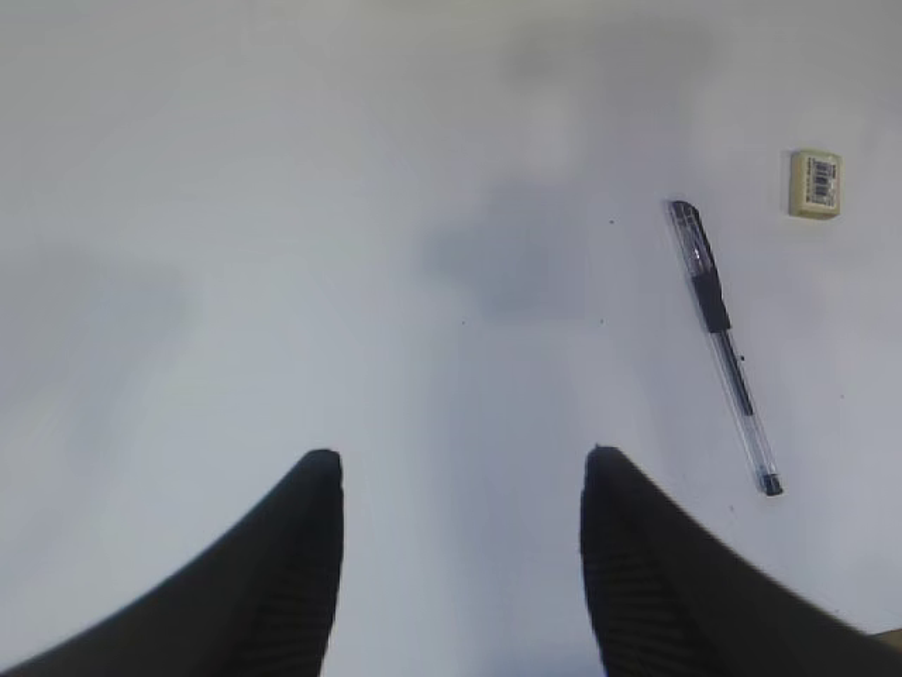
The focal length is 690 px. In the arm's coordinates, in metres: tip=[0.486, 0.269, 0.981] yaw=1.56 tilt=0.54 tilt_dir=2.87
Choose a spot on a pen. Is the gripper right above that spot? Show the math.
Pen: at (687, 219)
Spot straight below the gripper: (389, 451)
Offset right in the picture ~ 0.147 m
Offset up in the picture ~ 0.115 m
Picture right, in the arm's axes = (cos(yaw), sin(yaw)) = (cos(1.56), sin(1.56)) = (0.011, 1.000)
Picture up, in the arm's axes = (-sin(yaw), cos(yaw)) = (-1.000, 0.011)
Move = offset right * picture right + offset up * picture up = 0.147 * (0.011, 1.000) + 0.115 * (-1.000, 0.011) = (-0.113, 0.148) m
New position = tip + move = (0.486, 0.269) + (-0.113, 0.148) = (0.373, 0.417) m
Distance to move = sqrt((-0.113)**2 + 0.148**2) = 0.186 m
Lined up (within 0.02 m)? 0.186 >= 0.02, so no
